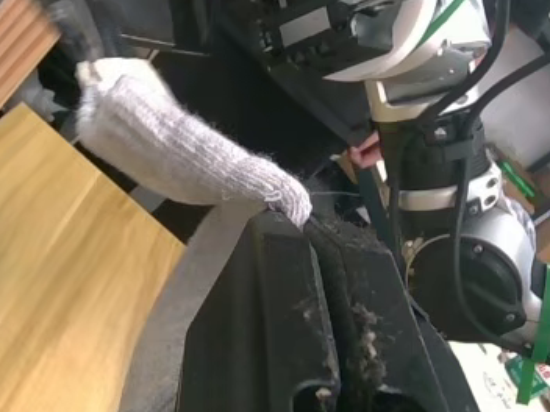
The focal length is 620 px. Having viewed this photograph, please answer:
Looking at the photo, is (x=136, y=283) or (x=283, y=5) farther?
(x=136, y=283)

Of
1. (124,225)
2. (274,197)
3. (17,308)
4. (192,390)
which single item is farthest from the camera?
(124,225)

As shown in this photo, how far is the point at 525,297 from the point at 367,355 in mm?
287

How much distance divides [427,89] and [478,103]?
0.029 metres

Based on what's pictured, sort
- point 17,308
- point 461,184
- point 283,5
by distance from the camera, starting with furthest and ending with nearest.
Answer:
point 17,308 → point 461,184 → point 283,5

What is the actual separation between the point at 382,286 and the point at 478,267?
0.263m

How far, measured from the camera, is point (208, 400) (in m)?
0.061

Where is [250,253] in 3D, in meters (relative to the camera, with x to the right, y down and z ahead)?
(-0.003, 0.006, 0.076)

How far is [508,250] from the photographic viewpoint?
318 mm

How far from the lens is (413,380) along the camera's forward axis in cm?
6.3

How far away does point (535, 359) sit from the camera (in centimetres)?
33.2

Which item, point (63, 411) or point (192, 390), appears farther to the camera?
point (63, 411)

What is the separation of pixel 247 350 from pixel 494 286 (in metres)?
0.283

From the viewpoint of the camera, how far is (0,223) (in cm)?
51.6

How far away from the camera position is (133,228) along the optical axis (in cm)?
65.1

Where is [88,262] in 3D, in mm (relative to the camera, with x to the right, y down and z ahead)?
(-173, 52, 554)

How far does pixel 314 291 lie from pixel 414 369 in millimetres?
14

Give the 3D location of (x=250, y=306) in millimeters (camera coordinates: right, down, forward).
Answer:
(-3, 11, 68)

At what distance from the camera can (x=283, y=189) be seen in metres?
0.094

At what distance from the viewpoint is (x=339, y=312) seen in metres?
0.070

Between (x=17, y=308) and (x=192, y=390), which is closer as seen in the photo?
(x=192, y=390)

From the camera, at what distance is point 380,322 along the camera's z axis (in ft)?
0.226

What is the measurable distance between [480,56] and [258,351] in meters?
0.246
